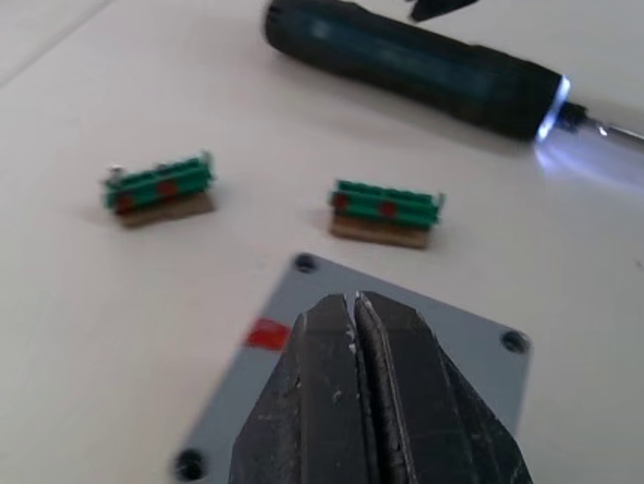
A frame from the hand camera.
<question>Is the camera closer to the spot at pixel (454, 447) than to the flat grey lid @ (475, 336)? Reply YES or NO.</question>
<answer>YES.</answer>
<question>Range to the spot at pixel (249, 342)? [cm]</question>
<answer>I'd say 15.9 centimetres.</answer>
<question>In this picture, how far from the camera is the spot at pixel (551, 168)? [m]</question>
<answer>I'd say 0.327 metres.</answer>
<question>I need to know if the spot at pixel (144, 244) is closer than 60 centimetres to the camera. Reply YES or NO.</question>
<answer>YES.</answer>
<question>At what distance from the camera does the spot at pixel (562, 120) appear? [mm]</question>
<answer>Roughly 326 millimetres from the viewpoint.</answer>
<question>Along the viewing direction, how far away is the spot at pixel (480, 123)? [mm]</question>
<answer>I'd estimate 332 millimetres.</answer>
